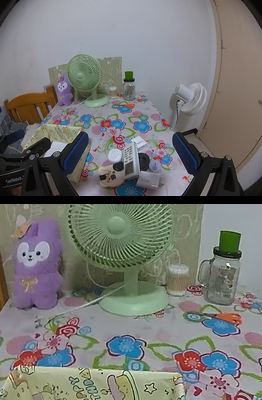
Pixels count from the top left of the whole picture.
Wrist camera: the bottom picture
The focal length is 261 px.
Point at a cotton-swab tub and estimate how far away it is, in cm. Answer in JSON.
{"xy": [179, 280], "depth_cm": 67.1}
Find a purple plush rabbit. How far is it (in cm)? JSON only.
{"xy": [38, 270], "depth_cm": 54.5}
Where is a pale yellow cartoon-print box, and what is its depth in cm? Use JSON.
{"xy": [97, 393], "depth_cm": 28.6}
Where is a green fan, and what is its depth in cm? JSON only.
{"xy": [123, 232], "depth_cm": 44.0}
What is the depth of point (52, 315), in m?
0.568
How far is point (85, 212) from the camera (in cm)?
42.6
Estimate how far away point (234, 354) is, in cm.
48.2
